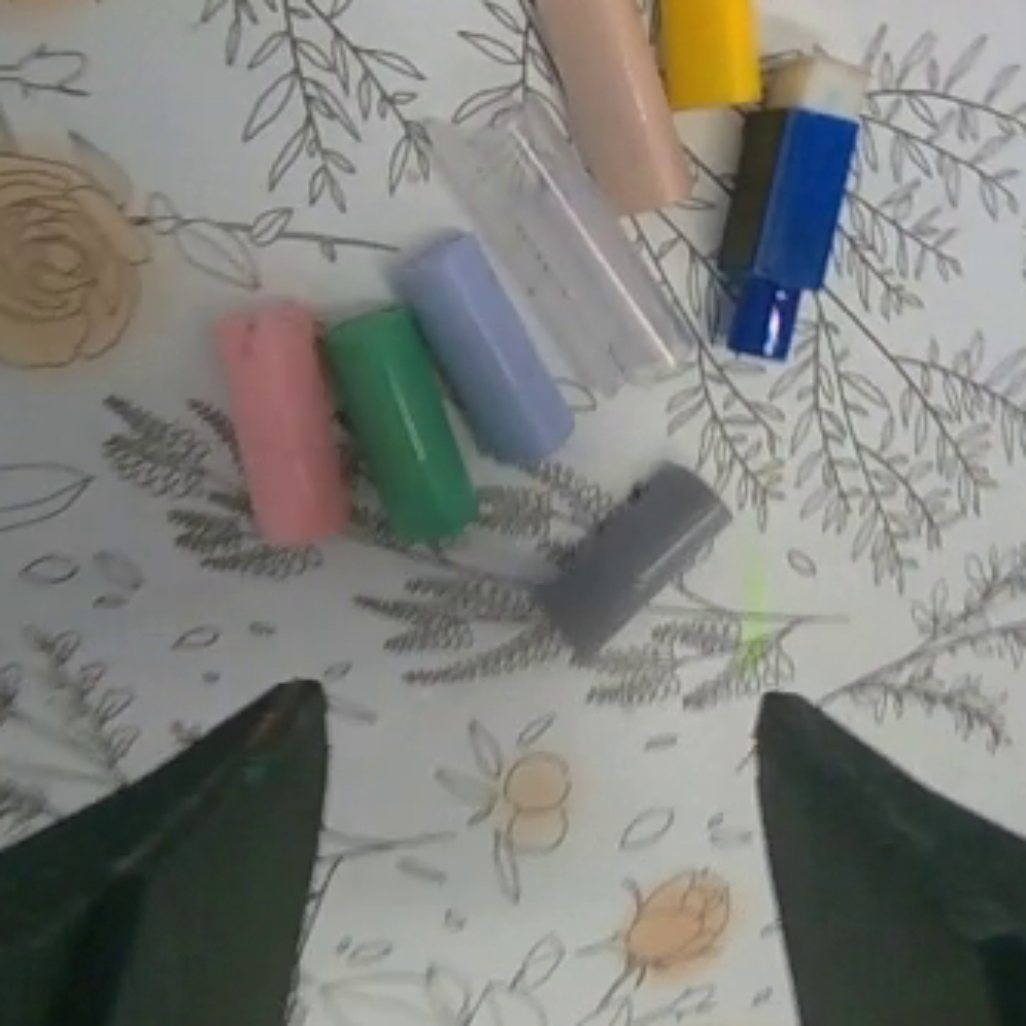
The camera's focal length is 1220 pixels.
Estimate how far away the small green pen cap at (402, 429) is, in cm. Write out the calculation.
True size ≈ 3.1 cm
Endpoints: (364, 315), (438, 538)
Size in the image = √((438 - 364)² + (538 - 315)²) = 235 px
Depth = focal length × true size / size in the image = 1220 × 3.1 / 235 = 16.1 cm
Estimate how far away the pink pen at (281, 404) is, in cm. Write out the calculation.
True size ≈ 3.0 cm
Endpoints: (263, 310), (308, 541)
Size in the image = √((308 - 263)² + (541 - 310)²) = 235 px
Depth = focal length × true size / size in the image = 1220 × 3.0 / 235 = 15.6 cm
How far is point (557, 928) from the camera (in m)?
0.199
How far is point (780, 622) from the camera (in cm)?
19.4
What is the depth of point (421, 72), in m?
0.156
